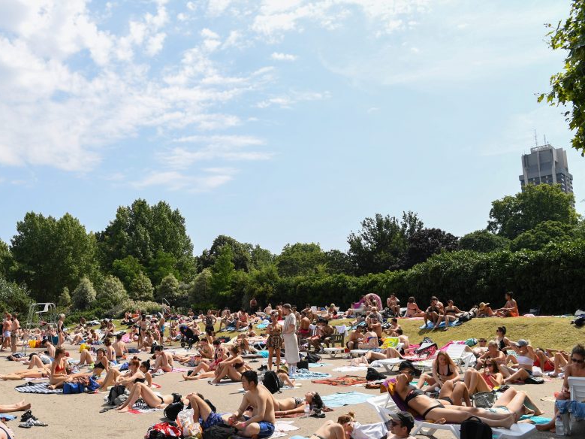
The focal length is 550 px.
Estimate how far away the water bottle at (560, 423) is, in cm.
691.0
